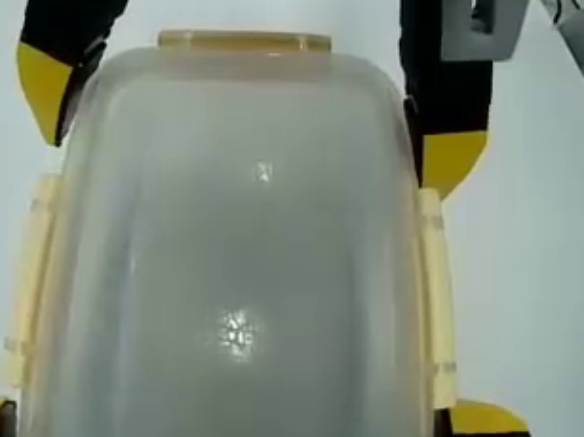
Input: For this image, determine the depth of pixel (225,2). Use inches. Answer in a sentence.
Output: The distance from the camera to pixel (225,2) is 9.5in.
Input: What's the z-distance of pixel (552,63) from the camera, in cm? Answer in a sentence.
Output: The range from the camera to pixel (552,63) is 27.0cm.
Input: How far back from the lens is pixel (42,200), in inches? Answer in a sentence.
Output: Pixel (42,200) has a depth from the camera of 4.2in.
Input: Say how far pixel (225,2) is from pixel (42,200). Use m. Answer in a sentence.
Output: Between pixel (225,2) and pixel (42,200), the distance is 0.197m.
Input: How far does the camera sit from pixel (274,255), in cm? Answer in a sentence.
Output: The depth of pixel (274,255) is 13.1cm.
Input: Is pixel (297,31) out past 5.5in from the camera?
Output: yes
